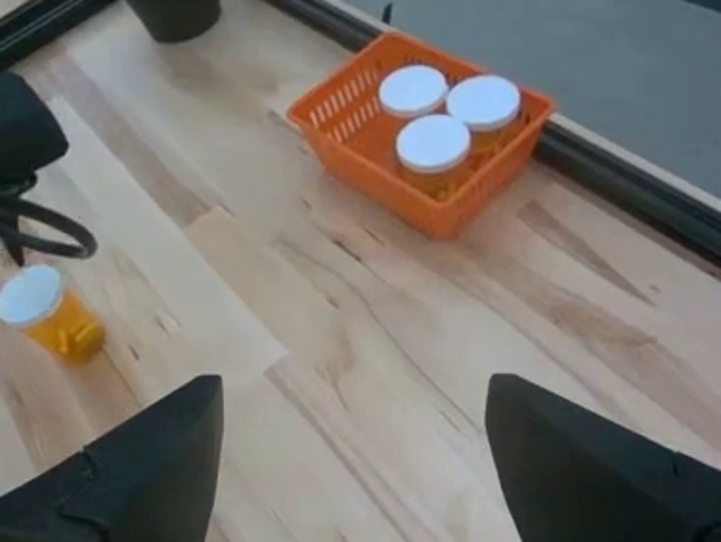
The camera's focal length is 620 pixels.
If you measured straight from the point at [632, 217] to the single bottle at [46, 313] with a ruler, what would you get? -> Roughly 37.9cm in a straight line.
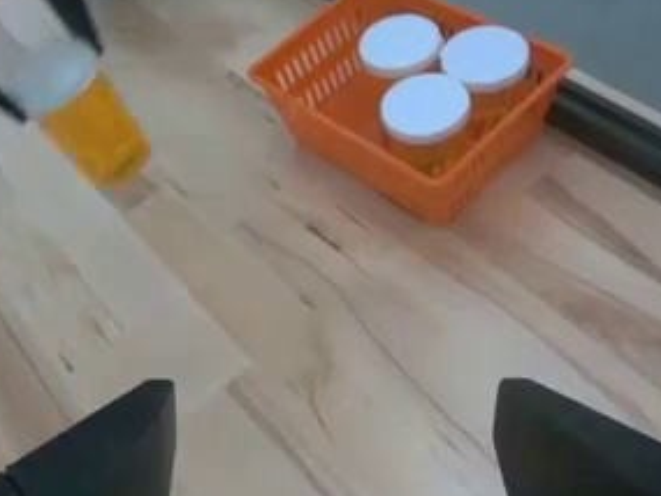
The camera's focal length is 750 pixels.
If you measured straight from the basket at [379, 163] to the point at [594, 188] with a ruler, what would you get? -> Roughly 12.0cm in a straight line.
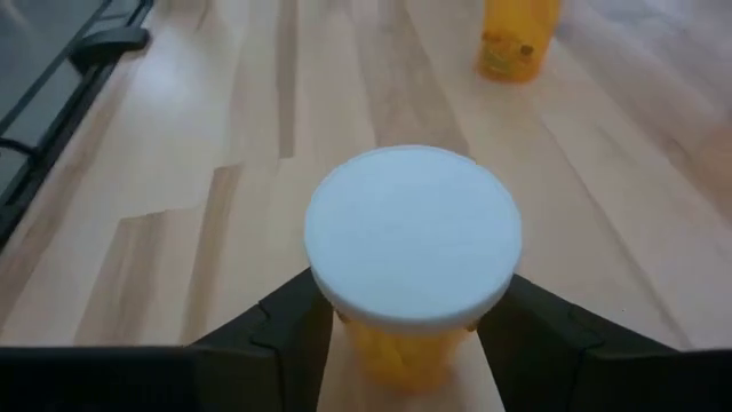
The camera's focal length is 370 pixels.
If you measured straight from the point at [301, 243] to the cap at [414, 235] with a ruler, what would you get? -> Roughly 9.8cm in a straight line.
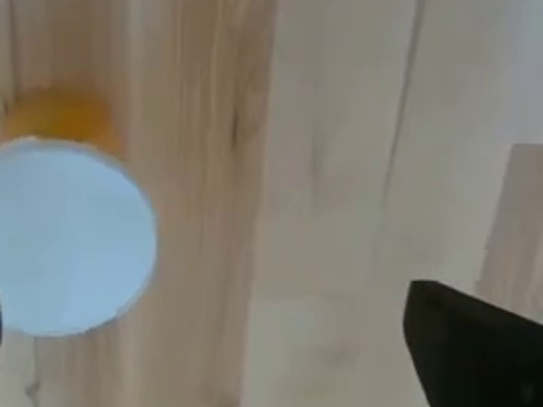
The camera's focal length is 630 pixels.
If you measured straight from the point at [485, 74] to the white cap at [51, 235] with a ruler, what would you get? -> Roughly 15.3cm in a straight line.
